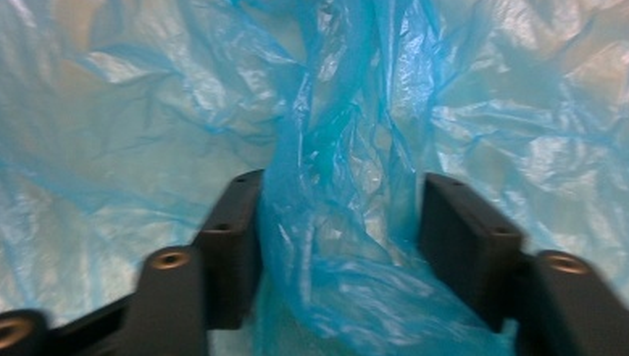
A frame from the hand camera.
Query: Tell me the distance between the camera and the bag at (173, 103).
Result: 0.118 m.
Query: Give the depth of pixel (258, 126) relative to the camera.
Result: 0.116 m.
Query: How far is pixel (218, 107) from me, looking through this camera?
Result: 0.118 m.
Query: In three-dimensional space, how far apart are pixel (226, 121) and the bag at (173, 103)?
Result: 0.020 m.
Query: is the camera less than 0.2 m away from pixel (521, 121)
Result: Yes.
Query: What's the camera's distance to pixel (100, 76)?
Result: 0.123 m.
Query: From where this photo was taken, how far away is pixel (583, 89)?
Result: 0.126 m.
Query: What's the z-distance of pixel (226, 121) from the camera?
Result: 0.116 m.
